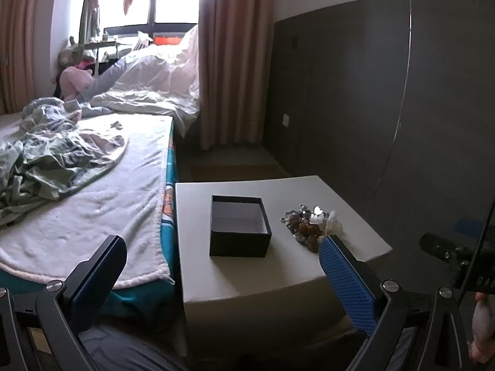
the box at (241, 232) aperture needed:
10.3 centimeters
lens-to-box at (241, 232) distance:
36.2 centimeters
